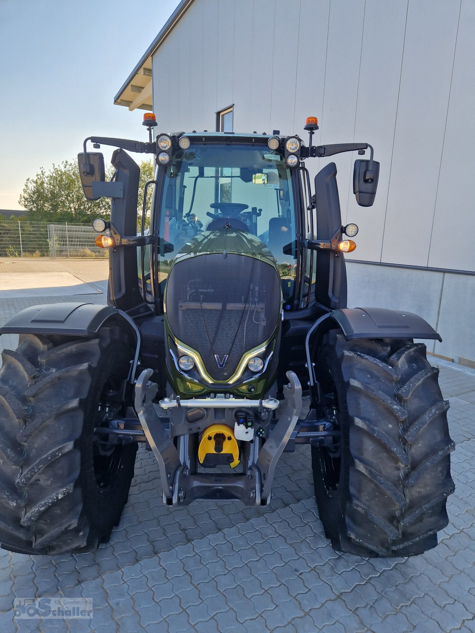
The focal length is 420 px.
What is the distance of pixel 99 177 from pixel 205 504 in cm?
225

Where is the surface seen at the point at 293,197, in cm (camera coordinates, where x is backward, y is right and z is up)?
(-304, 41, 87)

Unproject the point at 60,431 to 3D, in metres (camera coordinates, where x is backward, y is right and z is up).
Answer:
(-1.89, -0.80, -0.52)

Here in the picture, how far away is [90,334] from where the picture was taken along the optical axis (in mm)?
2066

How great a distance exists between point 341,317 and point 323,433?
638mm

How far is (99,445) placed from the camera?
2.22 meters

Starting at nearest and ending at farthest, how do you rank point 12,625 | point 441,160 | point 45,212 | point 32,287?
point 12,625 < point 441,160 < point 32,287 < point 45,212

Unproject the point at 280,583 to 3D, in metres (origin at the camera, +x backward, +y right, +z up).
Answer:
(-2.12, 0.22, -1.36)

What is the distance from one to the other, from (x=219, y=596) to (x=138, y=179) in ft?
8.41

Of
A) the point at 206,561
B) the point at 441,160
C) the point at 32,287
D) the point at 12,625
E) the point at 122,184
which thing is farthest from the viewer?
the point at 32,287

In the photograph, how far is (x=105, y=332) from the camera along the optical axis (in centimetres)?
231

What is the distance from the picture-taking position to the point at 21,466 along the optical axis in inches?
71.9

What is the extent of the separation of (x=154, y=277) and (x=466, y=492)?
2.73 meters

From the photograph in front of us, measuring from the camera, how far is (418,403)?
198cm

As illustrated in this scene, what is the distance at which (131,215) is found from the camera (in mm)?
2945

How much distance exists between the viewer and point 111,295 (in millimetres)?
2992

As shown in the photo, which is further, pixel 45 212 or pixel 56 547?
pixel 45 212

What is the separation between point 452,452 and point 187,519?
2.37 metres

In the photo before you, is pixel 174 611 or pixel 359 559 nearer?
pixel 174 611

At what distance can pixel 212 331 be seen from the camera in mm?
2107

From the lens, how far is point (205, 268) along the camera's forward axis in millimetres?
2219

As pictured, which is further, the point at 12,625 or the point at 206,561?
the point at 206,561

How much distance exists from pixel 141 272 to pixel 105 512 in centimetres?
165
